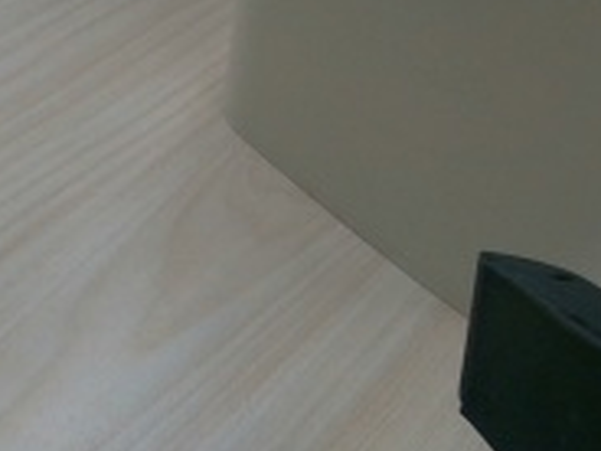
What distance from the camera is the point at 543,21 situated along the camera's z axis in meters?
0.163

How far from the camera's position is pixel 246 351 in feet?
0.667

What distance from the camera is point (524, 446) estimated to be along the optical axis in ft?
0.297

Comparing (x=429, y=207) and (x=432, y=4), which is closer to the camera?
(x=432, y=4)

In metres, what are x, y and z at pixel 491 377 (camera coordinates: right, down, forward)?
(0.024, 0.020, 0.097)

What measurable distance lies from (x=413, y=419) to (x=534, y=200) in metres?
0.066

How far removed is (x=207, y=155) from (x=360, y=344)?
0.085 m

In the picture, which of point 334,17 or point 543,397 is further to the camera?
point 334,17

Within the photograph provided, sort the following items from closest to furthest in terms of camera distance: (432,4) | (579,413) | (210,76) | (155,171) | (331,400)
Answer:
(579,413)
(432,4)
(331,400)
(155,171)
(210,76)

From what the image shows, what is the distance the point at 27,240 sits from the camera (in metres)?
0.209

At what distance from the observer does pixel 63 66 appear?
0.863 feet

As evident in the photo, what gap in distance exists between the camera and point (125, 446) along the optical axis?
0.176 m

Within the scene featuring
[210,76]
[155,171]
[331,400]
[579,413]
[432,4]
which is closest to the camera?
[579,413]

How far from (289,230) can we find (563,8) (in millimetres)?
106

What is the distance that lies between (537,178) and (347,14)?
0.064 meters

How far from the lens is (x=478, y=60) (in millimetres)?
179

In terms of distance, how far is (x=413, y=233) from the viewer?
0.225m

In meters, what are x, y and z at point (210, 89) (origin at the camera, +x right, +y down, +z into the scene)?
(-0.035, -0.052, 0.273)

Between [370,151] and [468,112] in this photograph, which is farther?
[370,151]

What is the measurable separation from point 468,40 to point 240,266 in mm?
91

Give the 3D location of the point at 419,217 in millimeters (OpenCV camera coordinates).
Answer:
(34, -2, 219)

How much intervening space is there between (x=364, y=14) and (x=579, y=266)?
85mm

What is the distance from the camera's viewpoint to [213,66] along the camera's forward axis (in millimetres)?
282
